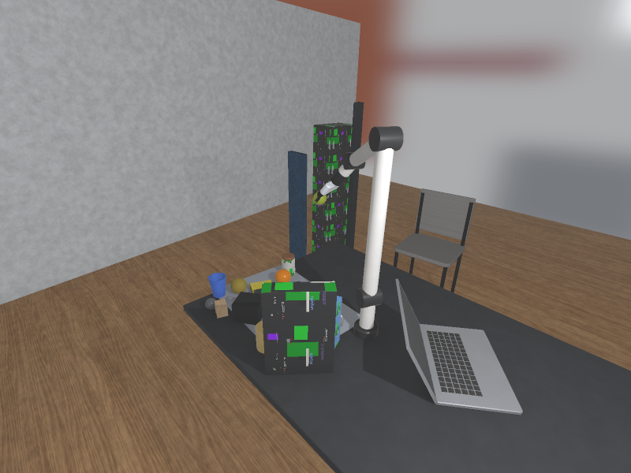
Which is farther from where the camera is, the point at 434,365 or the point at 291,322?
the point at 434,365

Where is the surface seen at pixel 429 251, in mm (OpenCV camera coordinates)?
(871, 117, 2574)

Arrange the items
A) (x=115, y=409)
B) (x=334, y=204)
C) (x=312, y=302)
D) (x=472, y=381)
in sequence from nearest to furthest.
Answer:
(x=312, y=302) < (x=472, y=381) < (x=115, y=409) < (x=334, y=204)

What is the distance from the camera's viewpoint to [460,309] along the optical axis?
1.338 m

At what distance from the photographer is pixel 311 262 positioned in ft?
5.494

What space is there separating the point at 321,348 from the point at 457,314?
621 millimetres

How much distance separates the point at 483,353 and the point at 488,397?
183 mm

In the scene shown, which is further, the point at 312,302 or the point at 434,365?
the point at 434,365

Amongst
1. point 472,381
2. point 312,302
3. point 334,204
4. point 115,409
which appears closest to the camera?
point 312,302

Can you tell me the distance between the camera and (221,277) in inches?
55.20

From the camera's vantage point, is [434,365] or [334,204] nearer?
[434,365]

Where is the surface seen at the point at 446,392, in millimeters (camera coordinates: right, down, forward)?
(374, 444, 959)

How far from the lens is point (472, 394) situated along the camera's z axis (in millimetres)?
952

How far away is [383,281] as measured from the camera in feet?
4.996

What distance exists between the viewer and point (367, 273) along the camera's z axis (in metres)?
1.079

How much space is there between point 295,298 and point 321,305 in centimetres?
7.6

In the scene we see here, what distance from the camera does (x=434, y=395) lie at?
924mm

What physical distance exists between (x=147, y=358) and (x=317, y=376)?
5.262 feet

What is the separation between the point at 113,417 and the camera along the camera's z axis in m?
1.771

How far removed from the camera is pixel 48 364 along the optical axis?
82.38 inches

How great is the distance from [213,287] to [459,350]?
3.064 ft

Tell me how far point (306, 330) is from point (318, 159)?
1.641 meters

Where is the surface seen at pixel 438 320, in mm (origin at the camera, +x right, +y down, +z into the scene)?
(463, 317, 1272)
